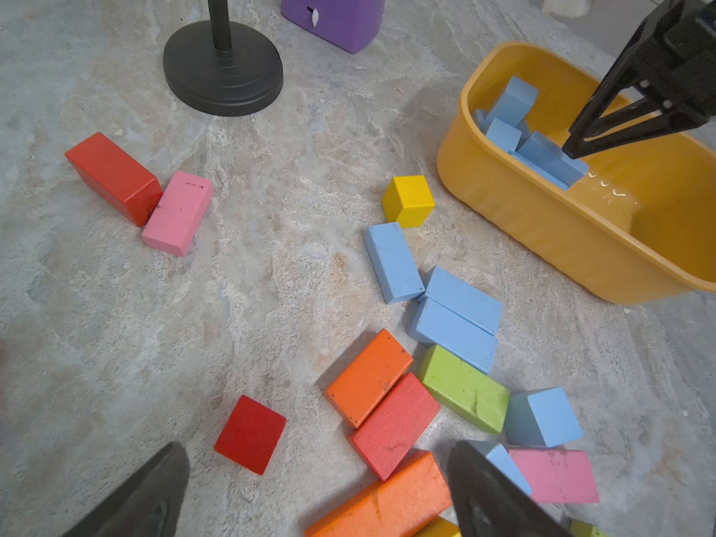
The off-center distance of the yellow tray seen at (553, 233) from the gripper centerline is eighteen centimetres to the right.
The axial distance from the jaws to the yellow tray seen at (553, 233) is sixteen centimetres.
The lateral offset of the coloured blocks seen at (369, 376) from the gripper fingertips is three centimetres to the right.
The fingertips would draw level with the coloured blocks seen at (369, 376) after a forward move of eight centimetres.
